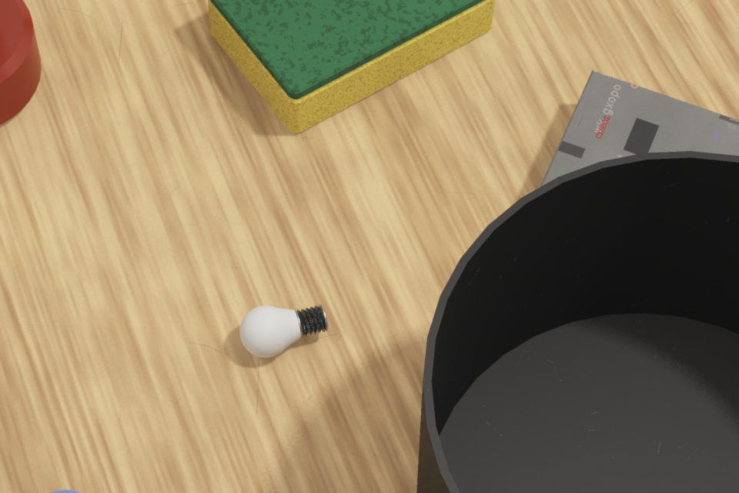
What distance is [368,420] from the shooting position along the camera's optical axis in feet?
2.376

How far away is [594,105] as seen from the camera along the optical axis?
2.558 feet

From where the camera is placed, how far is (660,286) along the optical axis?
0.731m

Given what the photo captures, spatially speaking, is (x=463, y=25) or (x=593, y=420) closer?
(x=593, y=420)

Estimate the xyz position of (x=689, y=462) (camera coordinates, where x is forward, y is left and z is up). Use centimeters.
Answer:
(71.3, -12.9, -8.7)

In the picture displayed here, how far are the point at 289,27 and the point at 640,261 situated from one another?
19.4 cm

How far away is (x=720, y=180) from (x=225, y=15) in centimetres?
24.9

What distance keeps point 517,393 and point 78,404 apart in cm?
18.0

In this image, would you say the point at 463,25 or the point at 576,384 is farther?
the point at 463,25

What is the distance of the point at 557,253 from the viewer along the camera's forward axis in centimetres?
69.3

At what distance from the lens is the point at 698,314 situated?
0.745 metres

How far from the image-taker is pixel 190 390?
2.392 feet

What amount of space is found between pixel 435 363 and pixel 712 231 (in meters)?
0.136

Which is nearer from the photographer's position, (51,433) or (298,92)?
(51,433)

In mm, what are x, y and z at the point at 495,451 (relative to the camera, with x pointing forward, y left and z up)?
(714, -51, -83)

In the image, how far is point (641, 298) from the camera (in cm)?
74.0

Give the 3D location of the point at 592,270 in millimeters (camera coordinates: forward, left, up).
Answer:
(715, -90, -10)

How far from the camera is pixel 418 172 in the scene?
790 mm

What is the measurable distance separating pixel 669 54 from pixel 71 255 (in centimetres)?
29.3

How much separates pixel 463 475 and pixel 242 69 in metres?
0.224

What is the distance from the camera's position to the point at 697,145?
770 millimetres
